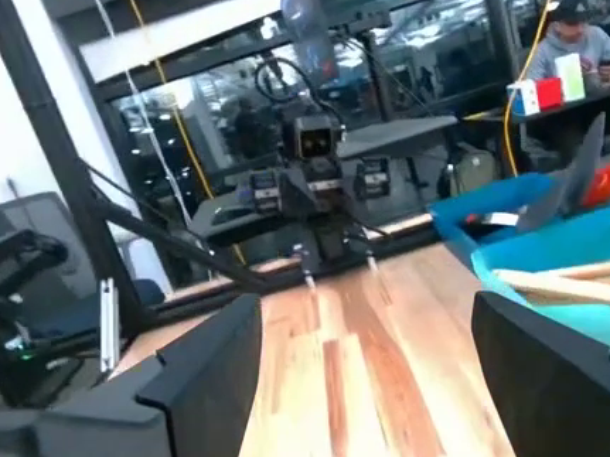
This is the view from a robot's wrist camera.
I want the one farther from the camera, pixel x=464, y=3 or pixel x=382, y=444.

pixel x=464, y=3

For this image, determine the depth of pixel x=384, y=57. [cm] Round it. Say it as you would aloud.

three hundred thirty-four centimetres

need distance pixel x=89, y=211 to pixel x=464, y=3
[cm] Round it. Say it as you would aloud.

three hundred thirty-one centimetres

What's the camera depth reading for pixel x=89, y=211, in cm? Round it. Say it as you would aloud.

seventy-three centimetres

